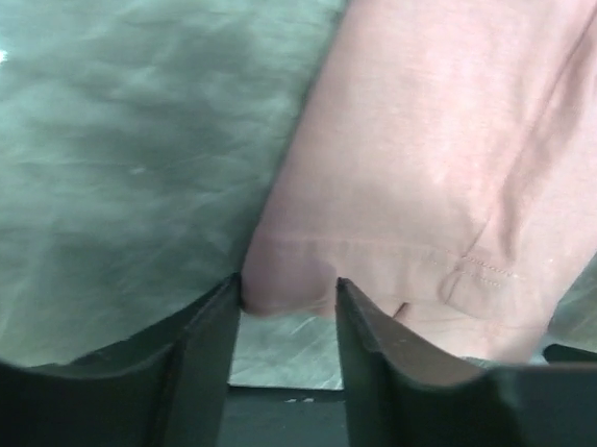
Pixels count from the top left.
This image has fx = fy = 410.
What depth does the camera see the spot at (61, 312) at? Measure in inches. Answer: Somewhere near 5.0in.
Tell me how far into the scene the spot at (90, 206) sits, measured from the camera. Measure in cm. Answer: Estimated at 11.5cm.
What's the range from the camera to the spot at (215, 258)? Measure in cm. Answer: 14.1cm or so.
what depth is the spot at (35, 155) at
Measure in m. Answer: Depth: 0.104m.
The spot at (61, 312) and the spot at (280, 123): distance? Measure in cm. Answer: I'd say 9.1cm.
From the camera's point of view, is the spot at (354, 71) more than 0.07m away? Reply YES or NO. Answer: YES.
